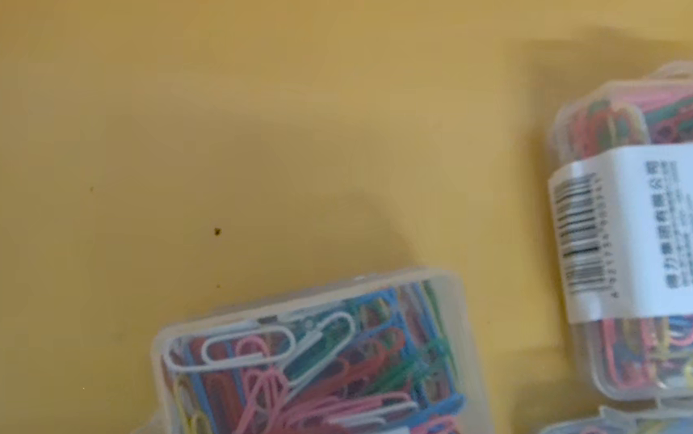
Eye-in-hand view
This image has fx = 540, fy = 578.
how far the spot at pixel column 522, row 64 from the spot at pixel column 527, row 372
Use cm. Round it. Format: JSON Answer: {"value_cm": 8}
For this image, determine the depth of the spot at pixel column 397, row 174. Use cm. Round it. Format: JSON Answer: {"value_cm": 15}
Tell me the distance from the viewpoint to the spot at pixel column 368, row 237. Use cm. Round it. Format: JSON Answer: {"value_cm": 14}
I want to know how far the spot at pixel column 522, row 64 is from the camera. Use cm. Round it. Format: JSON Answer: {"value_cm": 16}
Please identify which of the spot at pixel column 295, row 389 and the spot at pixel column 527, row 372 is nearest the camera. Format: JSON Answer: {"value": "spot at pixel column 295, row 389"}
